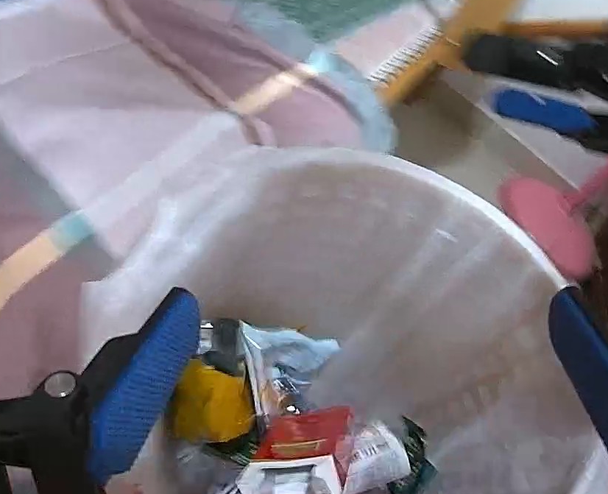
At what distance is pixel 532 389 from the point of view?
0.268 meters

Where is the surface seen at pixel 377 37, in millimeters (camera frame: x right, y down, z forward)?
(97, -287, 569)

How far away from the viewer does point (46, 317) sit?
0.191 meters

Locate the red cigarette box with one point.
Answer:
(295, 475)

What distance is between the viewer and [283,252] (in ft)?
0.986

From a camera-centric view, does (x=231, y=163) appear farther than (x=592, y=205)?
No

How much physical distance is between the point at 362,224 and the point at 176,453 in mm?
199

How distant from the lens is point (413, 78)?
0.630 m

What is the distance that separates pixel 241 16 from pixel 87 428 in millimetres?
418

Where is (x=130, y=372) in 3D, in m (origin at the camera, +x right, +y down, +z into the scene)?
(-0.036, 0.027, 0.087)

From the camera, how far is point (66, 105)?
0.842ft

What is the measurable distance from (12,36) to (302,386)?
34.3cm

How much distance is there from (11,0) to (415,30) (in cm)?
61.8

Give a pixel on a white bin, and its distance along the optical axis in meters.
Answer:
(391, 174), 0.270 meters

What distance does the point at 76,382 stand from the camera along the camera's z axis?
79 mm

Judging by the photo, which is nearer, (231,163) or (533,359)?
(231,163)

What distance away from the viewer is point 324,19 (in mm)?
520

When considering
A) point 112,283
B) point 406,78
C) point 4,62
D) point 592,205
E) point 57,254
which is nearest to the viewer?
point 112,283

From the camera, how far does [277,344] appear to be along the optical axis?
0.308 meters
